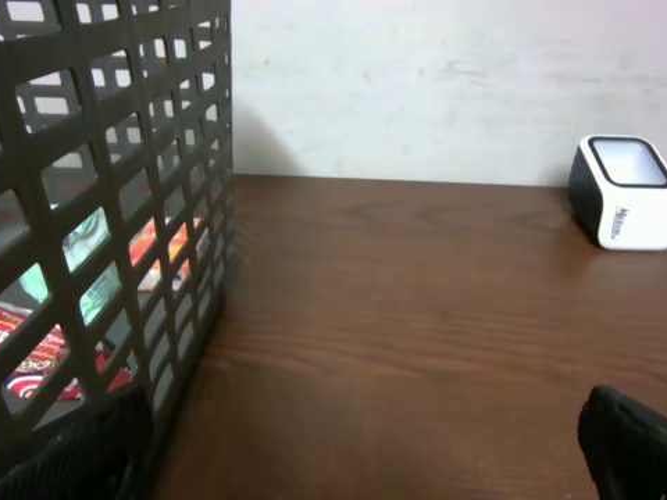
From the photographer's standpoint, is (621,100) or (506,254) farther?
(621,100)

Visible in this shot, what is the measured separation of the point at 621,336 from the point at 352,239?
0.263 metres

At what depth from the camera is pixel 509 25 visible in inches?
19.87

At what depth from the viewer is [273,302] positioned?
0.392 m

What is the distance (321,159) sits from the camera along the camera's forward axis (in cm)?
61.1

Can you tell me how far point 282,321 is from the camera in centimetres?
37.1

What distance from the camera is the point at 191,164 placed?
0.263 meters

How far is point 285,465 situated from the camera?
10.36 inches

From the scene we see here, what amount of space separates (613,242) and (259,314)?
36.4cm

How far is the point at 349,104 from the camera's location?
1.874 feet

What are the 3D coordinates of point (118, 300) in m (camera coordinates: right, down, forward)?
(-0.084, 0.020, 0.183)

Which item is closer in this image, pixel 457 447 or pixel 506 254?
pixel 457 447

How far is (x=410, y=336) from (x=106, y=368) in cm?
23.0

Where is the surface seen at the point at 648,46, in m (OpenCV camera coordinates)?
(0.366, -0.237, 0.497)

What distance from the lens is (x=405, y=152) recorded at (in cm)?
59.4

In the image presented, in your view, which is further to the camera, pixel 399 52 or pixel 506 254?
pixel 399 52

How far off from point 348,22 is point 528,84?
0.229 metres
